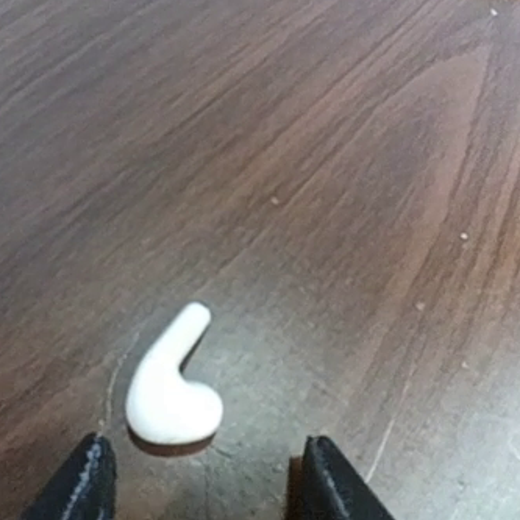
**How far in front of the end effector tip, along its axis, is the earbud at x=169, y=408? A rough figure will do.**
10 millimetres

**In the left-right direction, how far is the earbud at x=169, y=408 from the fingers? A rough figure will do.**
8 millimetres to the left

